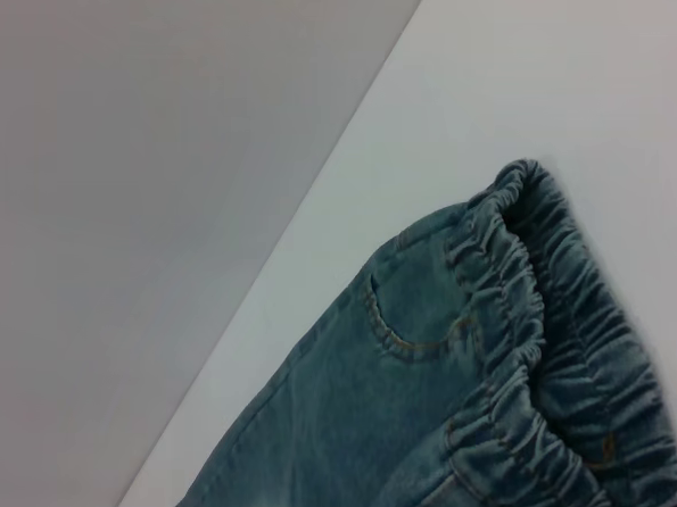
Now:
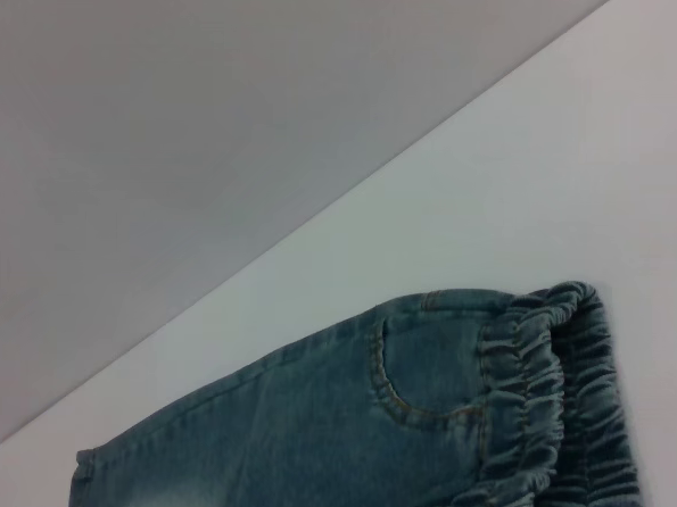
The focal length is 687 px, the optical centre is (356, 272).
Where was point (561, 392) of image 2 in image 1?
[529, 266]
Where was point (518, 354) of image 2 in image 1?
[481, 248]
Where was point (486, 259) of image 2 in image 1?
[443, 181]
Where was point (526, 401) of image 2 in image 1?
[502, 290]
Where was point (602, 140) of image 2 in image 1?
[508, 24]
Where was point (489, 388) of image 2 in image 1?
[470, 293]
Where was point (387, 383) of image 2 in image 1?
[389, 332]
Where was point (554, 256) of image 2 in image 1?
[498, 150]
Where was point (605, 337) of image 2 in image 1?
[559, 201]
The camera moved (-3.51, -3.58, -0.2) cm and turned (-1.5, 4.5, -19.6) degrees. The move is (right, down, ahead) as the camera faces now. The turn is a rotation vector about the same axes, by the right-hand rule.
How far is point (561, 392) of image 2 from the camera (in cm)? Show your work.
In image 1: (529, 266)
Lens distortion: small
Without the rotation = (529, 266) rotated by (1.5, -4.5, 19.6) degrees = (469, 297)
Parallax in y = 297 - 392 = -95 px
Pixels from centre = 297 - 272 = 25 px
Depth = (focal length * move down - pixels from centre * move ahead) / parallax = (687 * (-3.58) - 25 * (-0.2)) / (-95) = (-2459.46 - (-5)) / (-95) = -2454.46 / (-95) = 25.8 cm
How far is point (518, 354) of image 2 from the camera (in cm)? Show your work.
In image 1: (481, 248)
Lens distortion: small
Without the rotation = (481, 248) rotated by (1.5, -4.5, 19.6) degrees = (431, 264)
Parallax in y = 264 - 354 = -90 px
Pixels from centre = 264 - 272 = -8 px
Depth = (focal length * move down - pixels from centre * move ahead) / parallax = (687 * (-3.58) - (-8) * (-0.2)) / (-90) = (-2459.46 - 1.6) / (-90) = -2461.06 / (-90) = 27.3 cm
